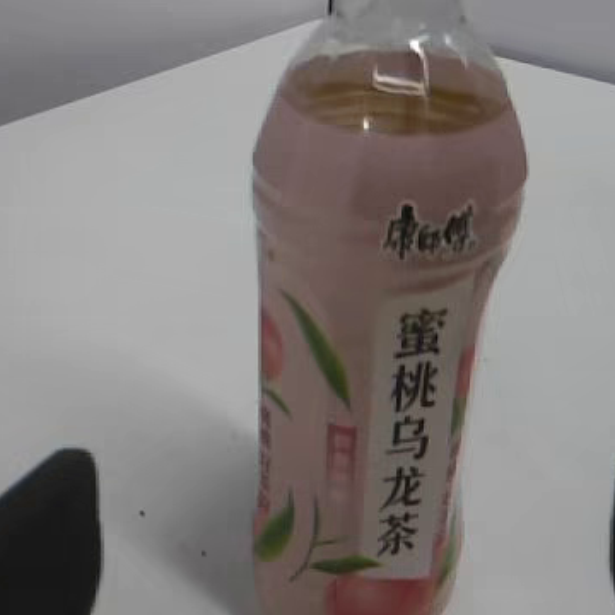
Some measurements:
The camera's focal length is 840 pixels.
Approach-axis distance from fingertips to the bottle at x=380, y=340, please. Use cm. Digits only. 7.2
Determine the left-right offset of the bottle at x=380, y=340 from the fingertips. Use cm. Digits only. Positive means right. +0.7
